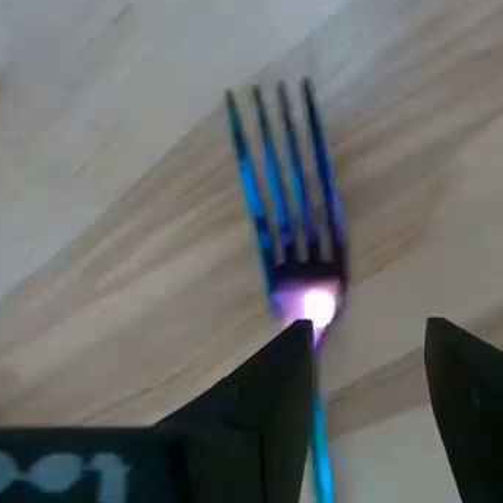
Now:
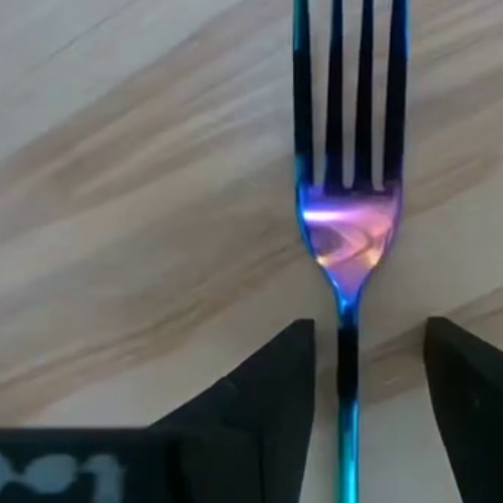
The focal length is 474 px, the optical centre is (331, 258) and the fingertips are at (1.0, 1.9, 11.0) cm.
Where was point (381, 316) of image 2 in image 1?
[344, 363]
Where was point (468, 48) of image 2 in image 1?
[389, 139]
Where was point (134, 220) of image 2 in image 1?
[145, 300]
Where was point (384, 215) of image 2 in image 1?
[335, 279]
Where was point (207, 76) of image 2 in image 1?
[185, 183]
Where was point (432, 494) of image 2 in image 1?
out of view
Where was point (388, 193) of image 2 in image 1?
[338, 262]
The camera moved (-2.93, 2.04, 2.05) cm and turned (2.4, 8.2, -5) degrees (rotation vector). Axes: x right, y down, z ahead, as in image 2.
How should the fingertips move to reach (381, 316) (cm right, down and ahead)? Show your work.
Same point in image 1: (344, 363)
Lens distortion: small
With the camera's turn undone = (344, 363) rotated by (-2.4, -8.2, 5) degrees = (265, 383)
Parallax in x = 265 - 381 = -116 px
Pixels from centre = 265 - 331 = -66 px
Depth = (focal length * move right - pixels from centre * move ahead) / parallax = (474 * (-2.93) - (-66) * 2.05) / (-116) = (-1388.82 - (-135.3)) / (-116) = -1253.52 / (-116) = 10.8 cm
Right of the camera = (x - centre x) * depth / focal length = (381 - 331) * 10.8 / 474 = 1.1 cm
Down from the camera = (y - centre y) * depth / focal length = (316 - 258) * 10.8 / 474 = 1.3 cm
From the fingertips = (right, down, depth) - fingertips = (1.1, 1.3, 10.8) - (1.0, 1.9, 11.0) = (0.1, -0.6, -0.2) cm
If I closed now, would that point be between the fingertips? yes
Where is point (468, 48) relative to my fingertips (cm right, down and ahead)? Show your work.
Same point in image 1: (389, 139)
Lens distortion: small
With the camera's turn undone = (389, 139) rotated by (-2.4, -8.2, 5) degrees = (330, 163)
Parallax in x = 330 - 468 = -138 px
Pixels from centre = 330 - 331 = -1 px
Depth = (focal length * move right - pixels from centre * move ahead) / parallax = (474 * (-2.93) - (-1) * 2.05) / (-138) = (-1388.82 - (-2.05)) / (-138) = -1386.77 / (-138) = 10.0 cm
Right of the camera = (x - centre x) * depth / focal length = (468 - 331) * 10.0 / 474 = 2.9 cm
Down from the camera = (y - centre y) * depth / focal length = (48 - 258) * 10.0 / 474 = -4.4 cm
From the fingertips = (right, down, depth) - fingertips = (2.9, -4.4, 10.0) - (1.0, 1.9, 11.0) = (1.9, -6.3, -1.0) cm
If I closed now, would that point be between the fingertips? no
